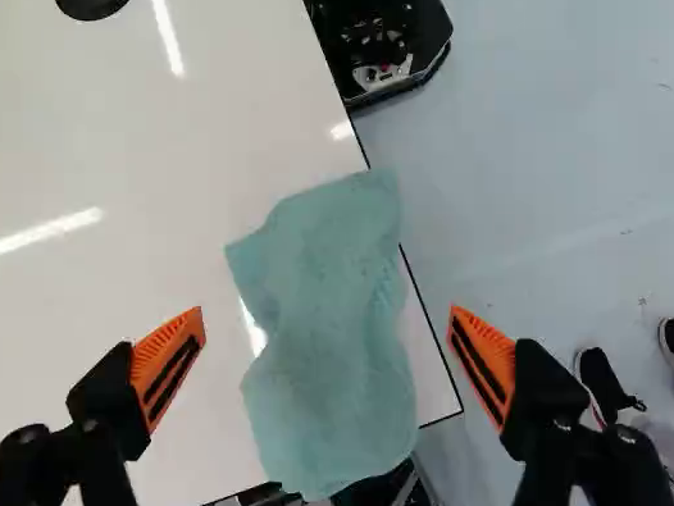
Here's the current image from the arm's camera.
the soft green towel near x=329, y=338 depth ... 216 mm
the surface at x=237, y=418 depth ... 257 mm
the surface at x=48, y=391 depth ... 252 mm
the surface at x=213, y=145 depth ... 273 mm
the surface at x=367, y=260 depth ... 226 mm
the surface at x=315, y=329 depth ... 217 mm
